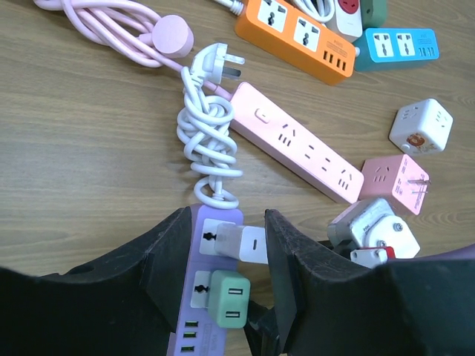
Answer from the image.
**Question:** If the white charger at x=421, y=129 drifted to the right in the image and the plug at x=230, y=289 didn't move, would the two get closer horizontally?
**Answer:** no

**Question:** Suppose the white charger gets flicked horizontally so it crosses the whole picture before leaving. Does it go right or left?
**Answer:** left

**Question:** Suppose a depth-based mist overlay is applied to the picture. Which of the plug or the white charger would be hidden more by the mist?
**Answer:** the white charger

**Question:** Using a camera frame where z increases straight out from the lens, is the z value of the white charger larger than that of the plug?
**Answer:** yes

